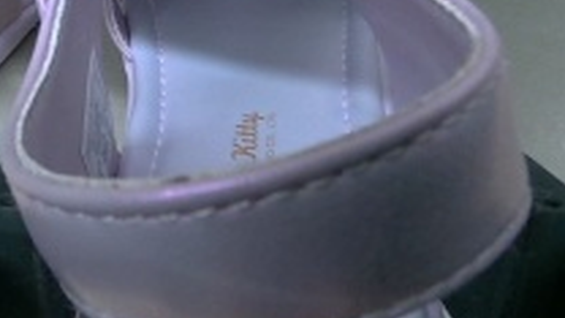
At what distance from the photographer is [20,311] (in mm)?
73

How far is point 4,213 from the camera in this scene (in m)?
0.068

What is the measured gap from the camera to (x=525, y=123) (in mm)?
184

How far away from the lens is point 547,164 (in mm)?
176

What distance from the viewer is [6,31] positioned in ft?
0.575

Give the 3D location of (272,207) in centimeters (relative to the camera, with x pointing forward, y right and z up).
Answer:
(5.2, -0.1, -0.4)

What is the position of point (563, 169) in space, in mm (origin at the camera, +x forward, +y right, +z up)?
(176, 77, -2)

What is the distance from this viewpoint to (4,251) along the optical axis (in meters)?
0.069

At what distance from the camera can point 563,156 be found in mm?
178

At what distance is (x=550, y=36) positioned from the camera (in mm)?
207

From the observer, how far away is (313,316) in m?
0.058
